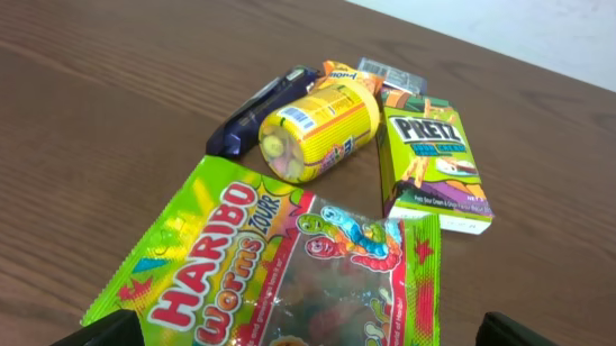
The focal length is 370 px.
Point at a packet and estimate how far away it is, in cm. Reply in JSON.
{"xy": [279, 290], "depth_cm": 20.7}
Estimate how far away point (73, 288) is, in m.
0.206
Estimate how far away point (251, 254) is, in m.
0.220
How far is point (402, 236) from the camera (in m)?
0.252
